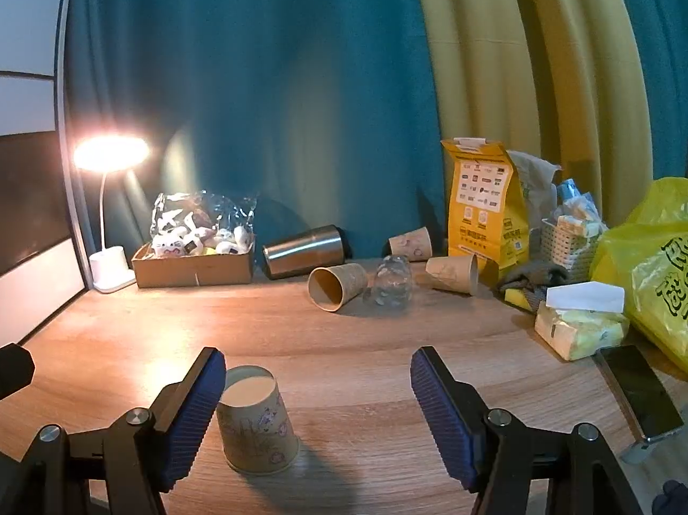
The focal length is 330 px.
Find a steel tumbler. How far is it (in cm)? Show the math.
Location: (304, 251)
Opposite edges: (263, 264), (346, 241)
Span in the image = √((346 − 263)² + (264 − 241)²) = 86 px
Physical span ≈ 16.6 cm
Depth = focal length × physical span ÷ span in the image = 330 × 16.6 ÷ 86 = 63.7 cm
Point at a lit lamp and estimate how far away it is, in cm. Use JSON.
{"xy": [110, 267], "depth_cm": 62.4}
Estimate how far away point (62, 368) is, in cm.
35.9
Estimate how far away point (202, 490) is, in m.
0.220
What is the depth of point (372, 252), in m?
0.731
